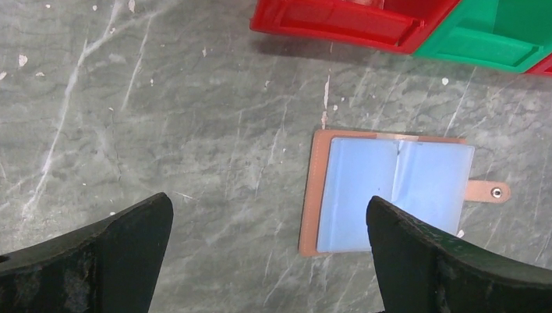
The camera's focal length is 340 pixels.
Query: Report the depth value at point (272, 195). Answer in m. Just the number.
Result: 0.258
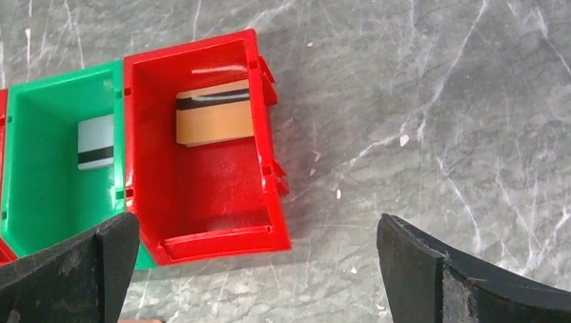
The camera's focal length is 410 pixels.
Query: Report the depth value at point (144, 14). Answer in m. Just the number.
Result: 0.468
